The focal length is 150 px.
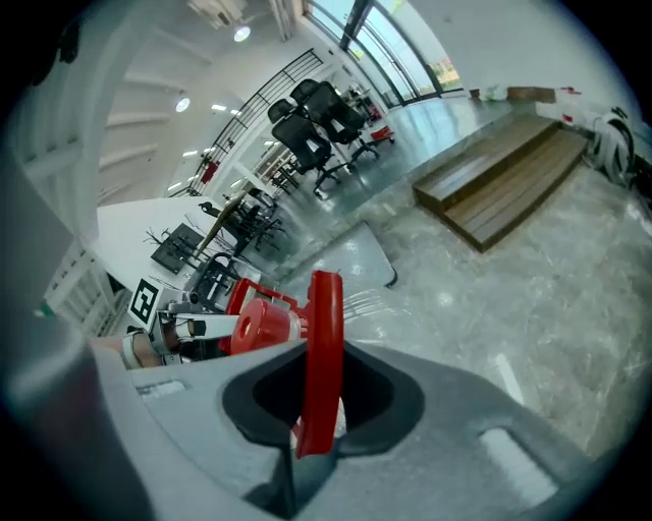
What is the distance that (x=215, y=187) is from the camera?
17.204ft

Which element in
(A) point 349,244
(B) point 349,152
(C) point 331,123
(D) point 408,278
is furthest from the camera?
(B) point 349,152

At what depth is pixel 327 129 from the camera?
1.447 meters

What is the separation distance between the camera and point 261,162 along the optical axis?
5.384 meters

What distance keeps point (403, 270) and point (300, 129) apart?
5.924ft

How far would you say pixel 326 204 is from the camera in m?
1.650

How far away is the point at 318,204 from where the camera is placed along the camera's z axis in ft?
5.971

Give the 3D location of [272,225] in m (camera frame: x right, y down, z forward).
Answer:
(-0.957, -0.637, 2.520)

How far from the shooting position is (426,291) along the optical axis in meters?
0.767

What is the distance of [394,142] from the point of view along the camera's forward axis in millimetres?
1538

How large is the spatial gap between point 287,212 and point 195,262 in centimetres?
239.9

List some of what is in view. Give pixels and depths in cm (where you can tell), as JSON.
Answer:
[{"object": "grey cart", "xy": [359, 259], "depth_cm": 98.4}, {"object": "water jug", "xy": [262, 324]}]

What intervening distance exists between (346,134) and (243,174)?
18.174ft

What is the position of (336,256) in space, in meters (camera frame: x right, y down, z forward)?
(0.062, -0.042, 1.162)

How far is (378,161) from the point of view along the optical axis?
1.473 metres

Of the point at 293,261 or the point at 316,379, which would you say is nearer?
the point at 316,379

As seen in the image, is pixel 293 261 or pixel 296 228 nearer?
pixel 293 261

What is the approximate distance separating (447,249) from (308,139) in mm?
1806
